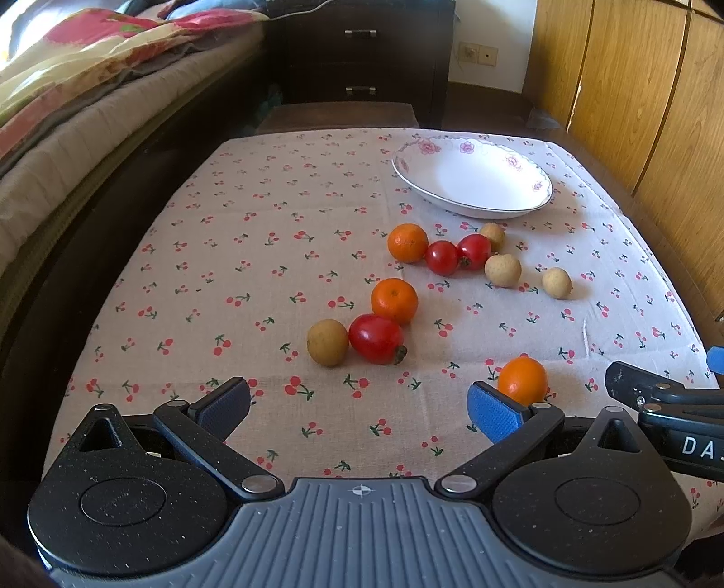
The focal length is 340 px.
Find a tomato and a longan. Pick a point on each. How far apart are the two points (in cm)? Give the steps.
Tomato: pixel (375, 338), depth ≈ 21.3 cm
Longan: pixel (327, 342), depth ≈ 21.3 cm
Offset across the image ≈ 3.0 cm
Depth offset = 21.3 − 21.3 = 0.0 cm
Straight-line distance = √(offset across the image² + depth offset²) = √(3.0² + 0.0²) = 3.0 cm
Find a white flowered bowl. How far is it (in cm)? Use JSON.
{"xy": [475, 180], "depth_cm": 38.0}
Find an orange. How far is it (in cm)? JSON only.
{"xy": [522, 379], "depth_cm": 18.7}
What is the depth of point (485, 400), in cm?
12.0
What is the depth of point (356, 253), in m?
0.299
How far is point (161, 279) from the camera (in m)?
0.271
